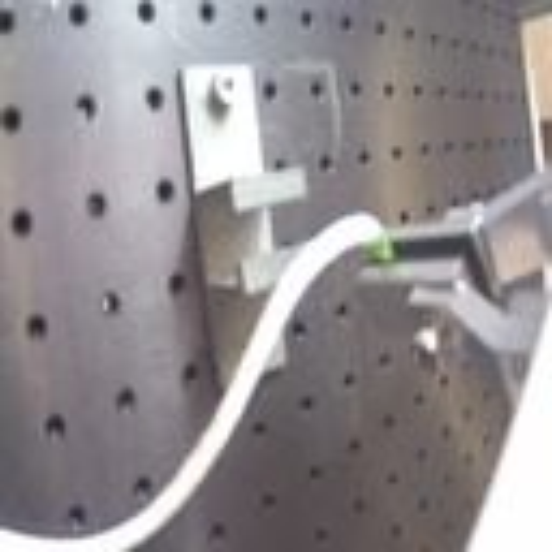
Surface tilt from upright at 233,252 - 88 degrees
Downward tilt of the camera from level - 55 degrees
